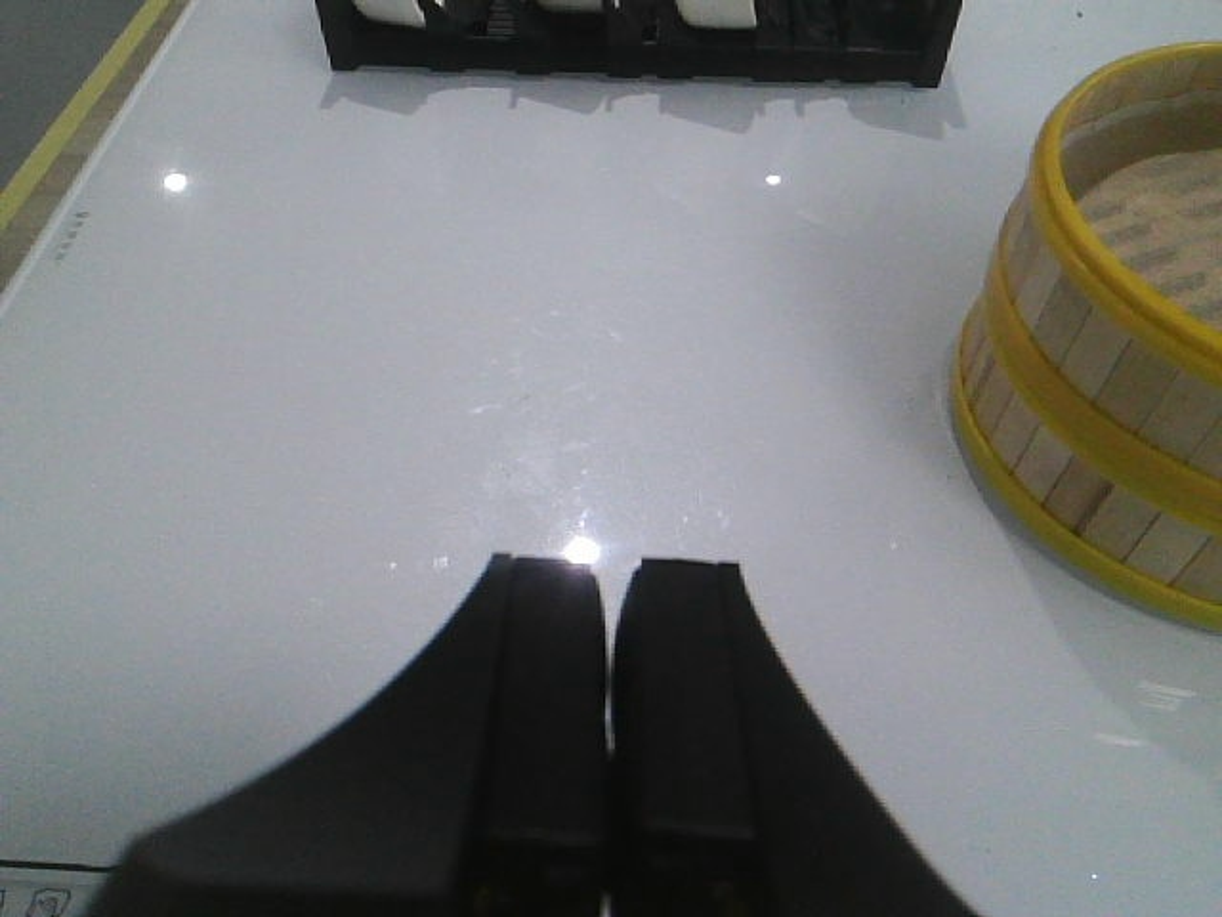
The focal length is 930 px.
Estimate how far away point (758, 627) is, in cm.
10.2
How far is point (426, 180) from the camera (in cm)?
55.9
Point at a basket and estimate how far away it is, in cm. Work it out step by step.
Position in the image: (1089, 367)
Opposite edges: (1087, 79), (1087, 570)
Span in the image = 570 − 79 = 491 px
Actual span ≈ 19.2 cm
Depth = focal length × actual span / span in the image = 930 × 19.2 / 491 = 36.4 cm
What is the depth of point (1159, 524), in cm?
34.9
